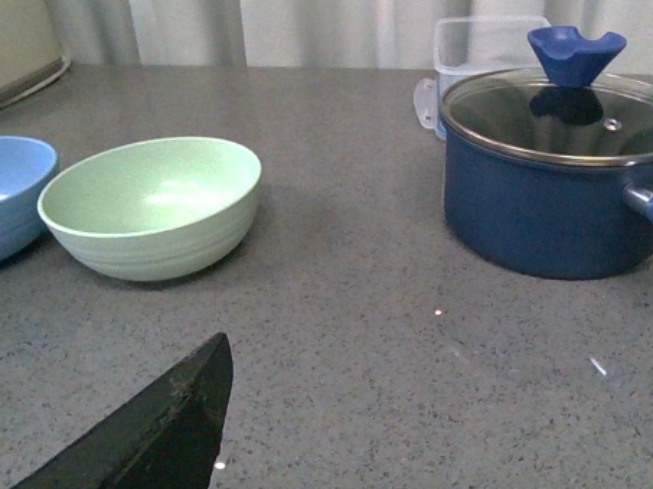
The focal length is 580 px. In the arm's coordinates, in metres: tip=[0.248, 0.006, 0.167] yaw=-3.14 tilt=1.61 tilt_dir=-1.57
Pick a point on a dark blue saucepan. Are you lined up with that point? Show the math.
Dark blue saucepan: at (564, 188)
Where the gripper would land, going straight down: below the image
Gap right in the image: about 0.077 m
Gap up in the image: about 0.223 m
Image right, in the arm's axes = (cos(yaw), sin(yaw)) = (cos(-3.14), sin(-3.14)) = (-1.000, -0.002)
Image up, in the arm's axes = (-sin(yaw), cos(yaw)) = (0.002, -1.000)
Move = gap right * image right + gap up * image up = 0.077 * (-1.000, -0.002) + 0.223 * (0.002, -1.000) = (-0.077, -0.223) m
Target = tip + move = (0.248, 0.006) + (-0.077, -0.223) = (0.171, -0.217) m
Length of the move = sqrt((-0.077)^2 + (-0.223)^2) = 0.236 m
Lined up (within 0.02 m)? 0.236 >= 0.02, so no
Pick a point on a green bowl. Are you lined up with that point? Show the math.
Green bowl: at (154, 209)
Where the gripper would land, going straight down: below the image
Gap right in the image: about -0.202 m
Gap up in the image: about 0.299 m
Image right, in the arm's axes = (cos(yaw), sin(yaw)) = (cos(-3.14), sin(-3.14)) = (-1.000, -0.002)
Image up, in the arm's axes = (-sin(yaw), cos(yaw)) = (0.002, -1.000)
Move = gap right * image right + gap up * image up = -0.202 * (-1.000, -0.002) + 0.299 * (0.002, -1.000) = (0.203, -0.299) m
Target = tip + move = (0.248, 0.006) + (0.203, -0.299) = (0.451, -0.293) m
Length of the move = sqrt(0.203^2 + (-0.299)^2) = 0.361 m
Lined up (within 0.02 m)? 0.361 >= 0.02, so no
